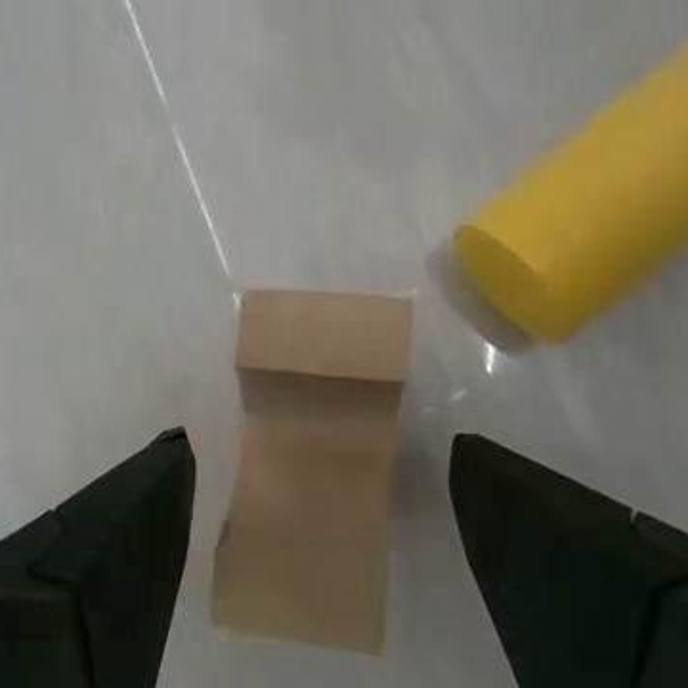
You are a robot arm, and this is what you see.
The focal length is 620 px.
(1) After swapping the yellow cylinder near 646,172 with the tan block near 318,430, is the yellow cylinder near 646,172 on the left or right side of the tan block near 318,430, as seen by the camera?
Solution: left
(2) After a top-bottom mirror of this image, would the yellow cylinder near 646,172 sit in the left or right half?
Solution: right
(3) Scanning this photo from bottom to top, which do you reach first, the yellow cylinder near 646,172 or the tan block near 318,430?
Solution: the tan block
(4) Would a line sliding down from the top of the photo reach the tan block near 318,430 before the yellow cylinder near 646,172?
Solution: no
